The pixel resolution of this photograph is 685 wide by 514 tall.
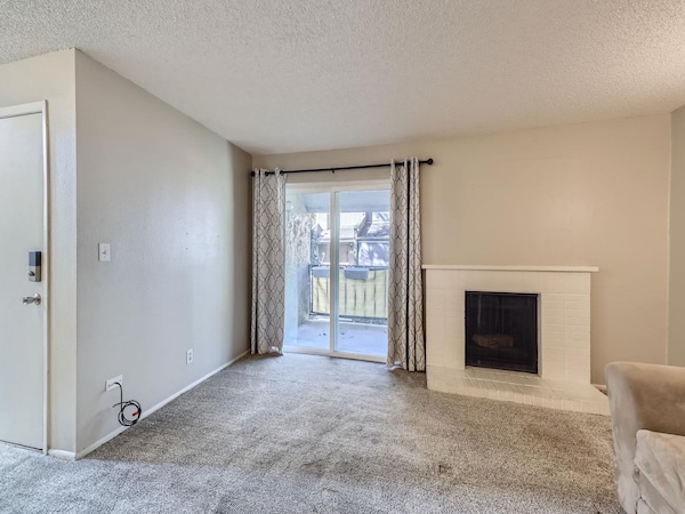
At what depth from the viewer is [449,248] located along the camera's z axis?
3.15 m

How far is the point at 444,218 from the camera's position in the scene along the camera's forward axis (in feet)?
10.3

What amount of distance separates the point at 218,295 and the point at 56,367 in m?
1.43

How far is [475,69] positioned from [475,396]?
2.50m

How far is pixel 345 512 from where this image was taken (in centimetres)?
142

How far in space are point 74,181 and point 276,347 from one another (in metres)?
2.52

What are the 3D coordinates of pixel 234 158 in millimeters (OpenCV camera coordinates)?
(-1205, -1100, 3313)

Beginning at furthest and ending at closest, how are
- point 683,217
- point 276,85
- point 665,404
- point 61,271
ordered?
1. point 683,217
2. point 276,85
3. point 61,271
4. point 665,404

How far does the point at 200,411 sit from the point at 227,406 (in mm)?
198

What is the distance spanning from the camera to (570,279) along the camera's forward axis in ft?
9.05

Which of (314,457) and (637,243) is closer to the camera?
(314,457)

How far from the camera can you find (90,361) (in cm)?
180

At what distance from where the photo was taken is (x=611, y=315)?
2770 mm

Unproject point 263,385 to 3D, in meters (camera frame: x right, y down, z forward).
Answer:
(-0.73, 1.17, 2.73)

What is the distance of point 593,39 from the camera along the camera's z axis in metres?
1.67

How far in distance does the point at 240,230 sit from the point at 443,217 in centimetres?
227

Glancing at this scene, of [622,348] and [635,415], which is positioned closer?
[635,415]

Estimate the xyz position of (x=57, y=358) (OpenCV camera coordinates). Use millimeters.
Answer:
(-1694, 600, 1747)

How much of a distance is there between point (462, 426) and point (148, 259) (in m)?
2.58

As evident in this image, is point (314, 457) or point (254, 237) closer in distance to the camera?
point (314, 457)

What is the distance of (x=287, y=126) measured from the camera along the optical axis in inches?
110

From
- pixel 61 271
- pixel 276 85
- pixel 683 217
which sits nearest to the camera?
pixel 61 271

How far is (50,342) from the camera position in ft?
5.77
